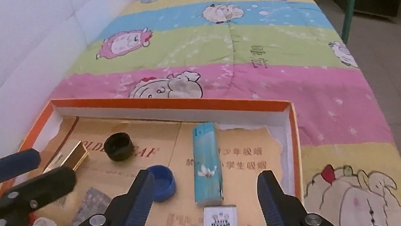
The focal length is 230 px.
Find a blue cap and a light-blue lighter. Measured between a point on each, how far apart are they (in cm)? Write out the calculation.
Blue cap: at (162, 182), depth ≈ 18.4 cm
Light-blue lighter: at (206, 162), depth ≈ 19.2 cm
Offset in the image plane ≈ 4.0 cm
Depth offset = 19.2 - 18.4 = 0.8 cm
Straight-line distance = √(offset in the image plane² + depth offset²) = √(4.0² + 0.8²) = 4.1 cm
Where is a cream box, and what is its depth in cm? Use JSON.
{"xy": [66, 156], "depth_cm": 20.2}
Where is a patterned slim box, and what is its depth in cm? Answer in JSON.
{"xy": [90, 204], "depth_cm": 16.3}
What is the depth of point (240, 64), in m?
0.304
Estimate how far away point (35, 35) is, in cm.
29.7
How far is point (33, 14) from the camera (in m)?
0.284
